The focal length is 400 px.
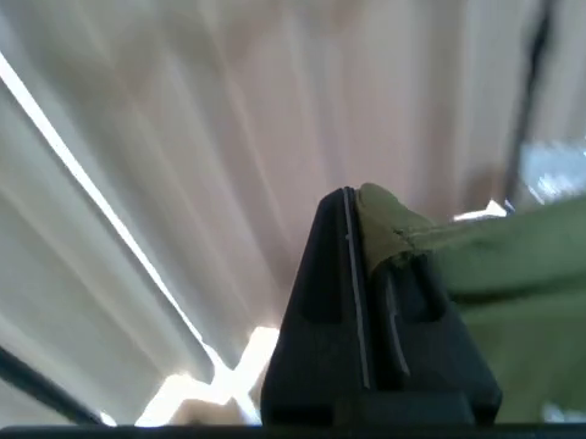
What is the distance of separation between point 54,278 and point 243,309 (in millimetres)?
405

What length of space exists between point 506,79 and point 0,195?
3.370ft

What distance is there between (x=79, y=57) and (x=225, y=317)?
623mm

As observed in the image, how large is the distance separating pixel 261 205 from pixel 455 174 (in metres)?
0.53

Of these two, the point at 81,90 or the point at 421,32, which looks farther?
the point at 421,32

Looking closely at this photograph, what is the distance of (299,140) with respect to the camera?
73.2cm

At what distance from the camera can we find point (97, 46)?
561mm

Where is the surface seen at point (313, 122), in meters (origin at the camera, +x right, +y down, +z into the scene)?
(0.036, -0.174, 0.706)

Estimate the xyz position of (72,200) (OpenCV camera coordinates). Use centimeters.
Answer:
(-33.9, -3.0, 63.5)

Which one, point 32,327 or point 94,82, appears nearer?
point 94,82

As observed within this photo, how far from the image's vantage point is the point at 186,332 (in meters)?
0.92

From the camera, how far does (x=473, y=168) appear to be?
3.355ft

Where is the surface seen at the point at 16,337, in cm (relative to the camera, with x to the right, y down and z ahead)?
(-49.1, 21.0, 74.0)

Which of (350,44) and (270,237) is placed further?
(270,237)

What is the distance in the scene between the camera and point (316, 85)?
2.274ft

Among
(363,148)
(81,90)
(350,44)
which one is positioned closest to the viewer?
(81,90)

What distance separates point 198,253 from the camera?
827mm

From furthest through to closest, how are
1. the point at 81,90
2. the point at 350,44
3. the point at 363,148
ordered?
the point at 363,148, the point at 350,44, the point at 81,90

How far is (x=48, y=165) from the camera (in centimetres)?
58.9

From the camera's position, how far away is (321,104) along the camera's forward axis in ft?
2.36

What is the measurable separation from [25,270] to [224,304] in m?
0.39

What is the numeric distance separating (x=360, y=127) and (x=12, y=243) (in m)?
0.65

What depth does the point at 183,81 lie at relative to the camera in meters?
0.59
